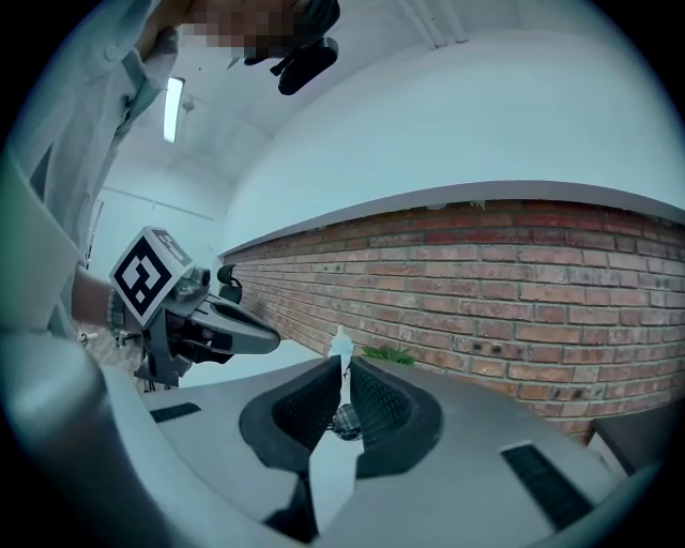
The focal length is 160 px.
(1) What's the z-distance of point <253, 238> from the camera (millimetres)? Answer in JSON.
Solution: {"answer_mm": 1412}
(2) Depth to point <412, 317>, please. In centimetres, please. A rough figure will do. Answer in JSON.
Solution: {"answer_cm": 55}
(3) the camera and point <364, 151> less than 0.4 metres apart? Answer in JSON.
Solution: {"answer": false}
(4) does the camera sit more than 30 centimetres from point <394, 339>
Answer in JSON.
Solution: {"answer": true}
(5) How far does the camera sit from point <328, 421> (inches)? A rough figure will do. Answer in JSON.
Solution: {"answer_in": 3}
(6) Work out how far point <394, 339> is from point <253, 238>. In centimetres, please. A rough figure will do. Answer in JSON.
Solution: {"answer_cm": 147}
